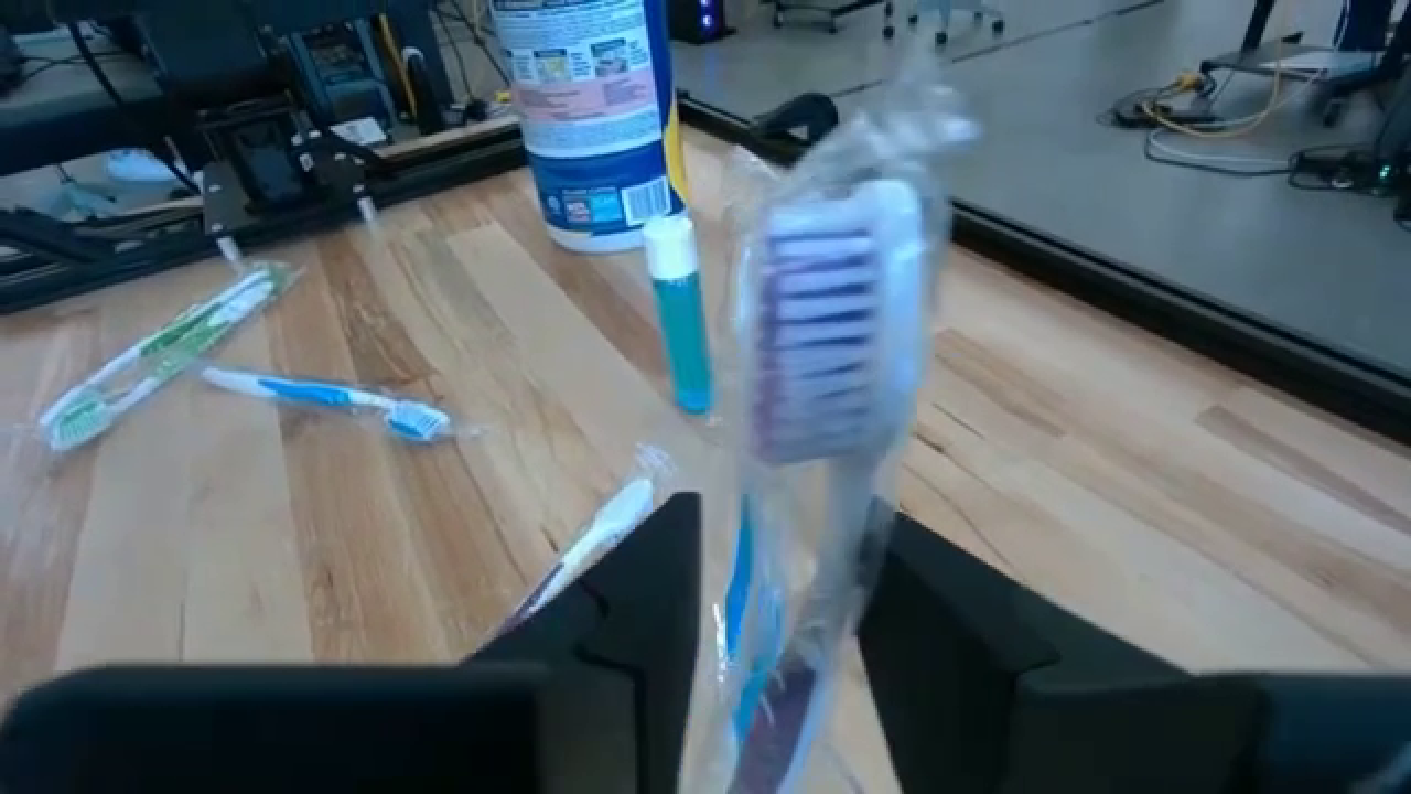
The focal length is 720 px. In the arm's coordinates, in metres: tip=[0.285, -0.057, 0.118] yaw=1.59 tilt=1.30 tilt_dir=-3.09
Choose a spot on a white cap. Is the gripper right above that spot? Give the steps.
White cap: pixel (669, 232)
Going straight down, the gripper lands: below the picture
Gap right in the picture ~ -0.032 m
Gap up in the picture ~ 0.210 m
Picture right, in the arm's axes = (cos(yaw), sin(yaw)) = (cos(1.59), sin(1.59)) = (-0.019, 1.000)
Picture up, in the arm's axes = (-sin(yaw), cos(yaw)) = (-1.000, -0.019)
Move = gap right * picture right + gap up * picture up = -0.032 * (-0.019, 1.000) + 0.210 * (-1.000, -0.019) = (-0.209, -0.036) m
Goal = tip + move = (0.285, -0.057) + (-0.209, -0.036) = (0.076, -0.093) m
Length of the move = sqrt((-0.209)**2 + (-0.036)**2) = 0.212 m
Lined up (within 0.02 m)? 0.212 >= 0.02, so no
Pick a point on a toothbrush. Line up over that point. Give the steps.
Toothbrush: pixel (419, 422)
Going straight down, the gripper lands: below the picture
Gap right in the picture ~ -0.171 m
Gap up in the picture ~ 0.206 m
Picture right, in the arm's axes = (cos(yaw), sin(yaw)) = (cos(1.59), sin(1.59)) = (-0.019, 1.000)
Picture up, in the arm's axes = (-sin(yaw), cos(yaw)) = (-1.000, -0.019)
Move = gap right * picture right + gap up * picture up = -0.171 * (-0.019, 1.000) + 0.206 * (-1.000, -0.019) = (-0.203, -0.175) m
Goal = tip + move = (0.285, -0.057) + (-0.203, -0.175) = (0.082, -0.232) m
Length of the move = sqrt((-0.203)**2 + (-0.175)**2) = 0.268 m
Lined up to begin with (within 0.02 m)? 0.268 >= 0.02, so no
